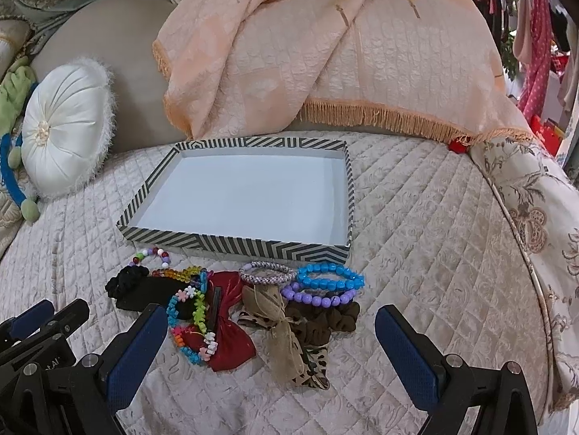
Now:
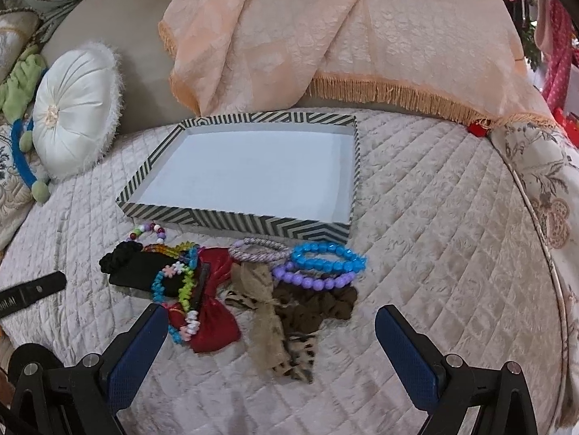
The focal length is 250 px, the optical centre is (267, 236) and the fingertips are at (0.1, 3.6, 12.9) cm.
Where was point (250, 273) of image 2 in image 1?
[262, 295]
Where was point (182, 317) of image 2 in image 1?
[200, 339]
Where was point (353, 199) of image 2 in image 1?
[350, 222]
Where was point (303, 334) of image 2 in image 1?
[314, 346]
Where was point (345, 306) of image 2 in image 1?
[350, 319]
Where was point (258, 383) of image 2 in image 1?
[277, 394]
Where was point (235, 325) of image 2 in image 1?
[250, 343]
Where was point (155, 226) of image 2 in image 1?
[158, 250]
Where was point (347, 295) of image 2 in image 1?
[351, 310]
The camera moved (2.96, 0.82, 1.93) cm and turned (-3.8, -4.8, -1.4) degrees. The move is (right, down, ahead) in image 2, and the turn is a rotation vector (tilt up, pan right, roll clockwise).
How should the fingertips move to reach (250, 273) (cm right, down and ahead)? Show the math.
Same point in image 1: (262, 295)
Lens distortion: small
With the camera's turn undone = (262, 295) rotated by (3.8, 4.8, 1.4) degrees = (282, 278)
Disparity in x = 282 - 250 = 32 px
Pixels from centre = 282 - 267 = 15 px
Depth = (focal length * move right - pixels from centre * move ahead) / disparity = (250 * 2.96 - 15 * 1.93) / 32 = (740 - 28.95) / 32 = 711.05 / 32 = 22.2 cm
Right of the camera = (x - centre x) * depth / focal length = (250 - 267) * 22.2 / 250 = -1.5 cm
Down from the camera = (y - centre y) * depth / focal length = (273 - 236) * 22.2 / 250 = 3.3 cm
From the fingertips = (right, down, depth) - fingertips = (-1.5, 3.3, 22.2) - (0.1, 3.6, 12.9) = (-1.6, -0.3, 9.3) cm
Between the fingers? no
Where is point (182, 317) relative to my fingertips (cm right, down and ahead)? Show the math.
Same point in image 1: (200, 339)
Lens distortion: small
With the camera's turn undone = (200, 339) rotated by (3.8, 4.8, 1.4) degrees = (221, 317)
Disparity in x = 221 - 182 = 39 px
Pixels from centre = 221 - 267 = -46 px
Depth = (focal length * move right - pixels from centre * move ahead) / disparity = (250 * 2.96 - (-46) * 1.93) / 39 = (740 - (-88.78)) / 39 = 828.78 / 39 = 21.3 cm
Right of the camera ≈ -7.9 cm
Down from the camera ≈ 7.5 cm
From the fingertips = (right, down, depth) - fingertips = (-7.9, 7.5, 21.3) - (0.1, 3.6, 12.9) = (-8.0, 3.9, 8.4) cm
Between the fingers? no
